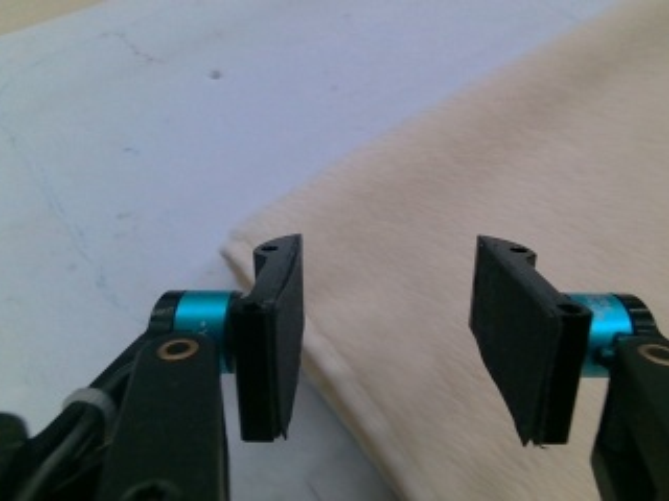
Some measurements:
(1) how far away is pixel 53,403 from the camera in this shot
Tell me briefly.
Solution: Somewhere near 13.9 centimeters.
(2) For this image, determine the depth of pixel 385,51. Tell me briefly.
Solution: Maybe 23.5 centimeters.
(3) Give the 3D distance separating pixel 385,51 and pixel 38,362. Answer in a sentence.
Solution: I get 20.5 centimeters.
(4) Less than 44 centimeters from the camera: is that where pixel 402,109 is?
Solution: yes
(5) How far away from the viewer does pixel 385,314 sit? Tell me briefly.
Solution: Close to 15.6 centimeters.
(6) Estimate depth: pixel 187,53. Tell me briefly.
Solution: Roughly 23.2 centimeters.
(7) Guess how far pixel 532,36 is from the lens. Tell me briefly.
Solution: About 24.4 centimeters from the camera.
